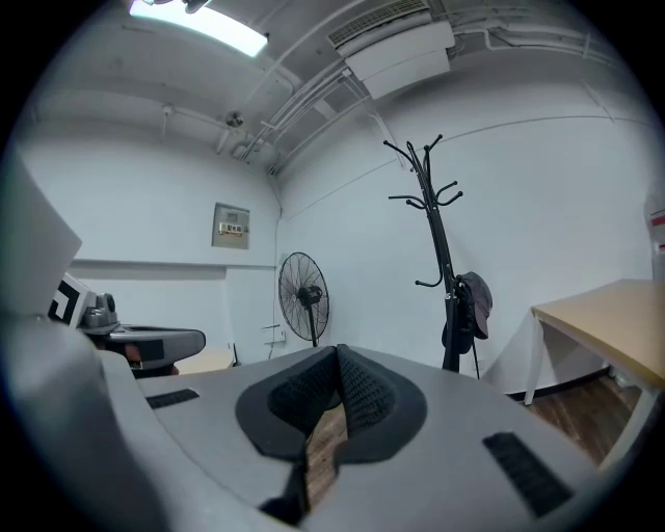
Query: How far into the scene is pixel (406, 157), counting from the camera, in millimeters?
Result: Estimated at 654 mm.
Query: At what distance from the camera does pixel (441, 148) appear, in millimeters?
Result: Around 1025 mm.
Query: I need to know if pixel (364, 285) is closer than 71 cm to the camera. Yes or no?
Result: No.
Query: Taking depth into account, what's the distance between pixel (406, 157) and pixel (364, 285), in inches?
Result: Close to 42.4 in.
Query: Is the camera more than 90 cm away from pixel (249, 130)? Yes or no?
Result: Yes.
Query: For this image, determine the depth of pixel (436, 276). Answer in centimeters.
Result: It's about 108.9 cm away.
